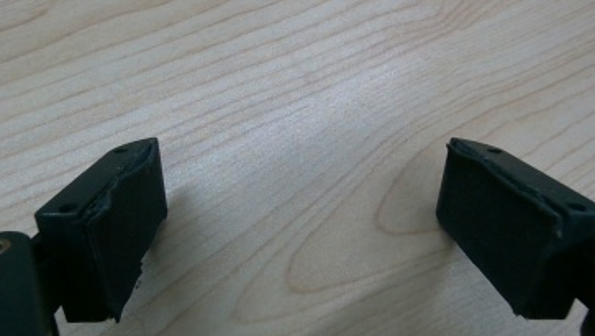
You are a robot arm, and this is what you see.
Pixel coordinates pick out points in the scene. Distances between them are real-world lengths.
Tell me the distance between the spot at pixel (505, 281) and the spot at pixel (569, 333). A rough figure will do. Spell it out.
thirty-six millimetres

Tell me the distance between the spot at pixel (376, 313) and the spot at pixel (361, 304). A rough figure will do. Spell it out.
four millimetres

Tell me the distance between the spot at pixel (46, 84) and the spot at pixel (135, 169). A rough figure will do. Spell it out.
sixty-nine millimetres

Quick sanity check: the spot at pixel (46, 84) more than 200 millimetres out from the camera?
nope

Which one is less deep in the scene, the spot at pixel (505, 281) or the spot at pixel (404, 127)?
the spot at pixel (505, 281)

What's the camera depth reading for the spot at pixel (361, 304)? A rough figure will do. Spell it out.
ninety-four millimetres

